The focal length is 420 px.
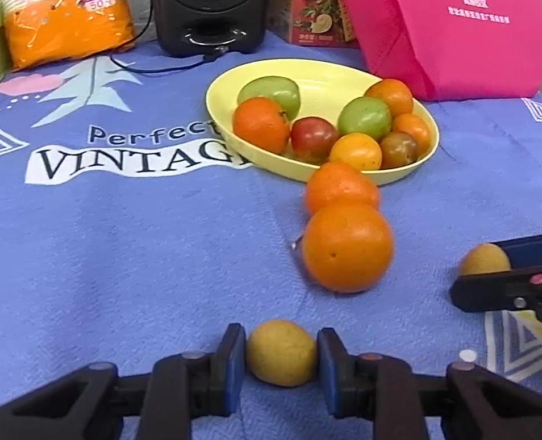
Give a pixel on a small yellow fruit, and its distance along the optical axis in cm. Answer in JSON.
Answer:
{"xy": [281, 352], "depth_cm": 14.0}

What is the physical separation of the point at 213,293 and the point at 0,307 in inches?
4.08

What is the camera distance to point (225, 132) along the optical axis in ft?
0.920

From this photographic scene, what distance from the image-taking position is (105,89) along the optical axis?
1.140 ft

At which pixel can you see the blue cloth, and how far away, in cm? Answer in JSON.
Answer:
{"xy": [95, 259], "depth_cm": 19.8}

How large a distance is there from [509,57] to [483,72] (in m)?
0.072

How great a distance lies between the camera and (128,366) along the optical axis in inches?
6.05

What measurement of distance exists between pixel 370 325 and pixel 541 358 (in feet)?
0.278

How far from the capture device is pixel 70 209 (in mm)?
224

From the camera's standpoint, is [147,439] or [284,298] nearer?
[147,439]

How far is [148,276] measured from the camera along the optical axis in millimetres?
195

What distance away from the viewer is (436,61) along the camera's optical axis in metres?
0.374

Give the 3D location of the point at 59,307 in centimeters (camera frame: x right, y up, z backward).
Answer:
(-9.5, -3.9, -17.1)

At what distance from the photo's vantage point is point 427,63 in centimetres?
36.6

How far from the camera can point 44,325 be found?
16.2cm

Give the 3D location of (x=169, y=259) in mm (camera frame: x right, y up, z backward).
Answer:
(-50, -19, -206)

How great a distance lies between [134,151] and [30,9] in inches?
10.07

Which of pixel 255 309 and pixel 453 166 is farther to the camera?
pixel 453 166

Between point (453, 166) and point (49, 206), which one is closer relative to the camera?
point (49, 206)
